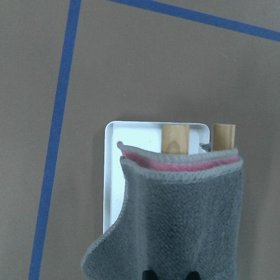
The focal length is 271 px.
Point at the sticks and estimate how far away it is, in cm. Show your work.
Position in the image: (175, 139)
Opposite edges: (175, 124), (175, 153)
Span in pixels = 153 − 124 = 29 px
Physical span ≈ 1.5 cm
Distance = focal length × physical span ÷ span in pixels = 271 × 1.5 ÷ 29 = 14.0 cm
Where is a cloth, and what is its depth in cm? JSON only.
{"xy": [181, 221], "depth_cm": 13.7}
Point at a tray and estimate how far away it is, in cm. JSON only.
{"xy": [111, 174], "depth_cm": 27.0}
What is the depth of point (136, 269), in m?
0.17
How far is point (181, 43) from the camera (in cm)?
27.3
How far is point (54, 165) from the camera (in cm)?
26.2
